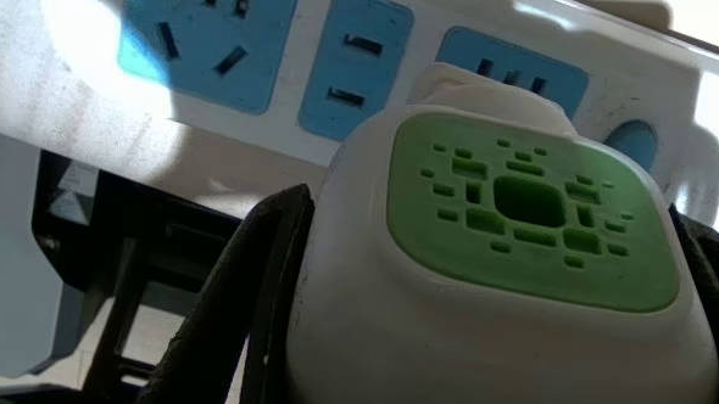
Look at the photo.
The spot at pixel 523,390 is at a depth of 7.8 cm.
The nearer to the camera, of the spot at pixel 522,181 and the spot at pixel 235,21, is the spot at pixel 522,181.
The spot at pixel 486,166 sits 9.8 cm from the camera.
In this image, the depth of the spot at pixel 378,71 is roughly 18.1 cm.
